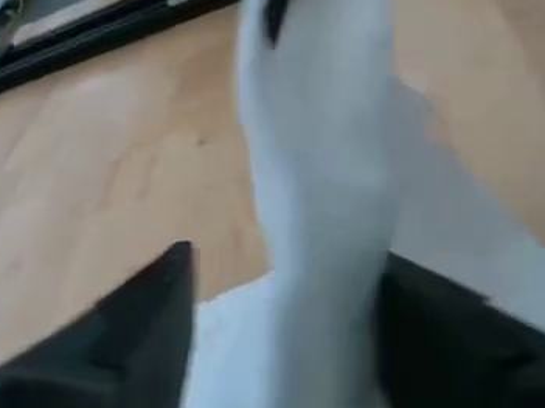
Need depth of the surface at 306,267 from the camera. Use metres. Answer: roughly 0.100 metres
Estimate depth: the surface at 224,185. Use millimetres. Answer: roughly 311 millimetres
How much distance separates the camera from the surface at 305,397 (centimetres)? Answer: roughly 10.6 centimetres
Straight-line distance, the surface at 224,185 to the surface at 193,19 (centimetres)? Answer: roughly 24.7 centimetres
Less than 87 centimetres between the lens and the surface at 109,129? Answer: yes
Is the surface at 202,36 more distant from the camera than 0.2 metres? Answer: yes
